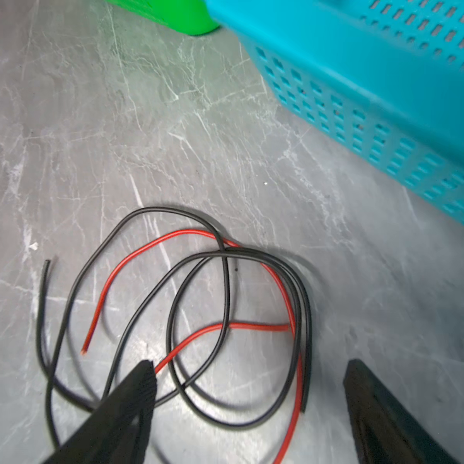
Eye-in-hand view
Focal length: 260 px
In the pointing direction, the distance still to close between the jaws and the green basket at 184,15 is 17.4 cm.
Taken left-right from the claw, the teal basket at 454,89 is located 4.1 cm right.
The lateral shift required before the jaws line up with the green basket at 184,15 is 5.4 cm left.
In this camera frame, the fingers aim at the green basket at 184,15 once they move up.
